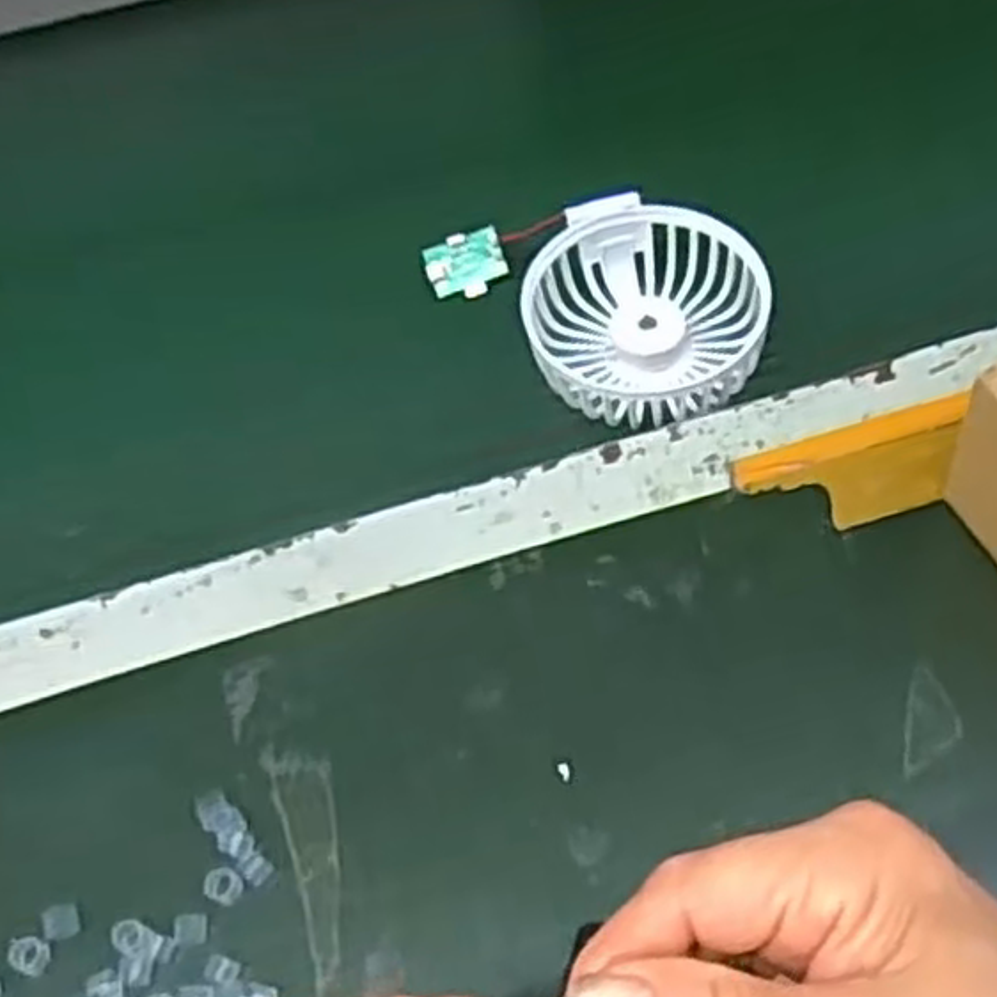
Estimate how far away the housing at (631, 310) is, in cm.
44.7
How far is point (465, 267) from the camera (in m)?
0.473
